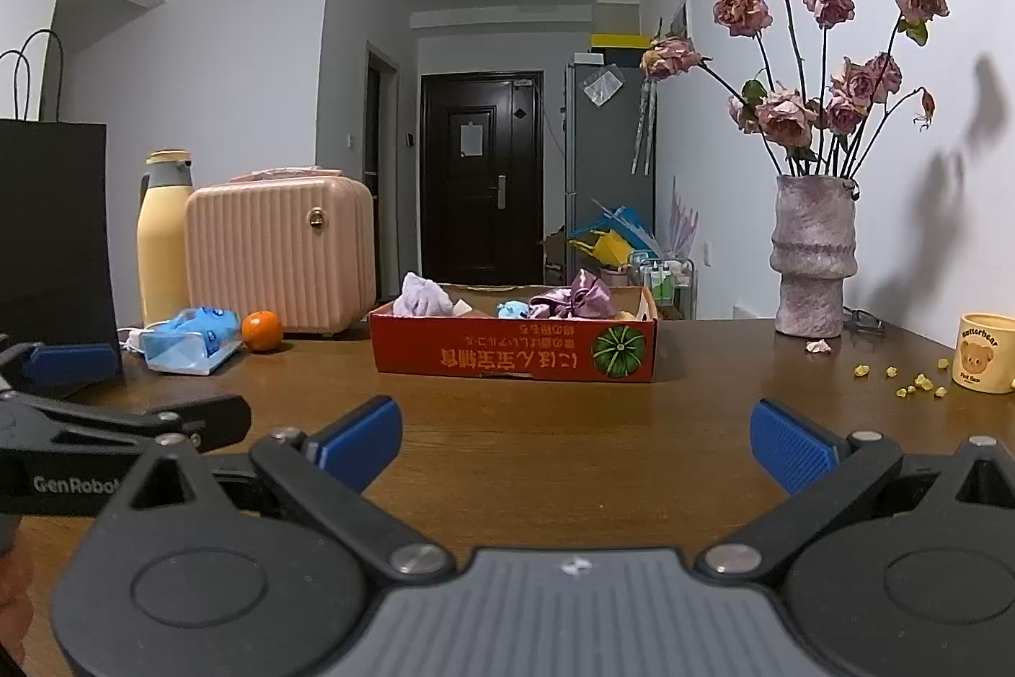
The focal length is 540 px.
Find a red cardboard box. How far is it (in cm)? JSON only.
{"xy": [474, 345], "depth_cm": 58.7}
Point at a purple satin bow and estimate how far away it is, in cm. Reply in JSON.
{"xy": [582, 300], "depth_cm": 63.5}
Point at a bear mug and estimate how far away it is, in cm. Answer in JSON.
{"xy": [991, 342], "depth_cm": 46.8}
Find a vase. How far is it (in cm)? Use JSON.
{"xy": [814, 241], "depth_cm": 71.6}
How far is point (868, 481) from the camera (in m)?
0.071
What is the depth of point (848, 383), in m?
0.552
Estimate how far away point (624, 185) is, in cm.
332.2
